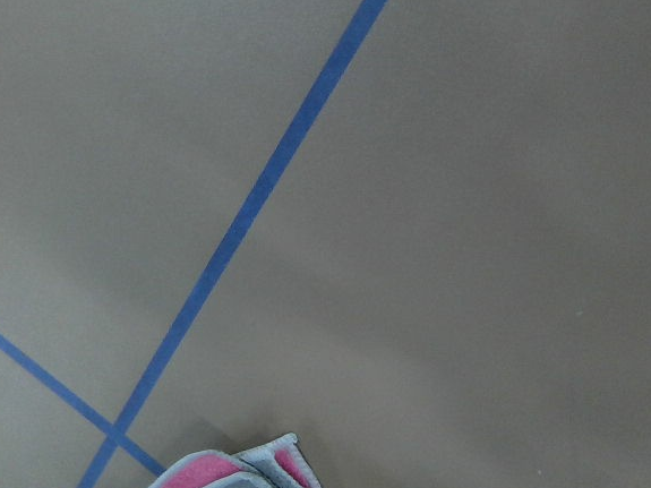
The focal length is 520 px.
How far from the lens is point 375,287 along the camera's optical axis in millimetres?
277

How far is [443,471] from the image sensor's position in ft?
0.95

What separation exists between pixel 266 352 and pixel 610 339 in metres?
0.18

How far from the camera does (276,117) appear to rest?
0.886 ft

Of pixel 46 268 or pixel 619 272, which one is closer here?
pixel 619 272

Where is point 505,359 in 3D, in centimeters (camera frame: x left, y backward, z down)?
(-9.1, -26.8, 5.8)

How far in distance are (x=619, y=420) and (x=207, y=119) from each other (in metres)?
0.26

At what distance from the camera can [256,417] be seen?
1.032 ft

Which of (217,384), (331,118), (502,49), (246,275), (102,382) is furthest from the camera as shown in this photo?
(102,382)

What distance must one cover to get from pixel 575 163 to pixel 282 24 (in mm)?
155

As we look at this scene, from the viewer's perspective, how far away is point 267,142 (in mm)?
275

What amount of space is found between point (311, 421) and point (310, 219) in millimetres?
119

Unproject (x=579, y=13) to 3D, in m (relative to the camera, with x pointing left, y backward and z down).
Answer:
(-0.109, -0.226, -0.100)

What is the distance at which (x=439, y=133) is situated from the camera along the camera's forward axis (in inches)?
9.91

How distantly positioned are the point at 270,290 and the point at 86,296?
0.13m

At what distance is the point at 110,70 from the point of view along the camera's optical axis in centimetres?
28.9

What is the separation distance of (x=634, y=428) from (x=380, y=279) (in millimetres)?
142

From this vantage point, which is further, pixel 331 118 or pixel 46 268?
pixel 46 268

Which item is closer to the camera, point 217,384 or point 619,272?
point 619,272

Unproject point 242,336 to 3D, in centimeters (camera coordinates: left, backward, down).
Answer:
(4.8, -30.5, 5.4)

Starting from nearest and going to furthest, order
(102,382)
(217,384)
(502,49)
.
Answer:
(502,49) → (217,384) → (102,382)

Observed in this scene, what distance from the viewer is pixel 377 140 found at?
0.26 m

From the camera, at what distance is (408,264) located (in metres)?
0.27
